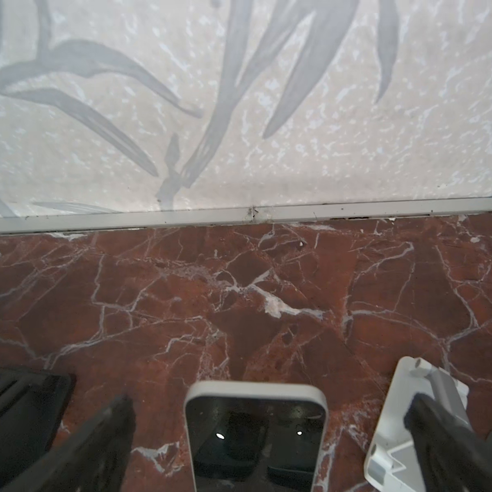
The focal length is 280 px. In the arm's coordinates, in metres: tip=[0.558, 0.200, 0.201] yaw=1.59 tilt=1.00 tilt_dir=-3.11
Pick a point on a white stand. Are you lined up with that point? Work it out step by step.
White stand: pixel (395, 408)
Where the gripper would land if it went straight down: (265, 411)
Offset right in the image ≈ 0.117 m
Offset up in the image ≈ 0.006 m
Image right, in the arm's axes = (cos(yaw), sin(yaw)) = (cos(1.59), sin(1.59)) = (-0.019, 1.000)
Image up, in the arm's axes = (-sin(yaw), cos(yaw)) = (-1.000, -0.019)
Move = offset right * image right + offset up * image up = 0.117 * (-0.019, 1.000) + 0.006 * (-1.000, -0.019) = (-0.008, 0.117) m
Goal = tip + move = (0.558, 0.200) + (-0.008, 0.117) = (0.550, 0.317) m
Length of the move = sqrt((-0.008)^2 + 0.117^2) = 0.117 m
Lined up (within 0.02 m)? 0.117 >= 0.02, so no
